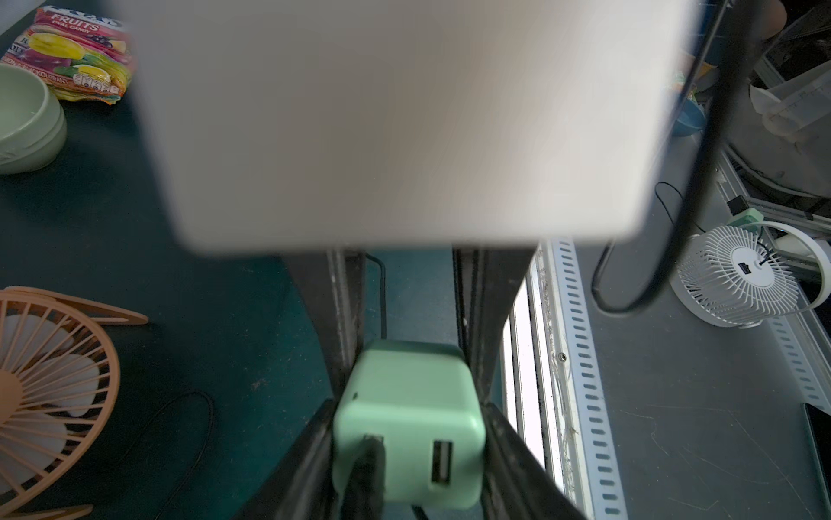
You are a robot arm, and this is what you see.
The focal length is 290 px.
How far apart are the jaw tips and the mint-green adapter at x=408, y=401? Use a full sentence. Answer: The distance from the fingertips to the mint-green adapter at x=408, y=401 is 20 mm.
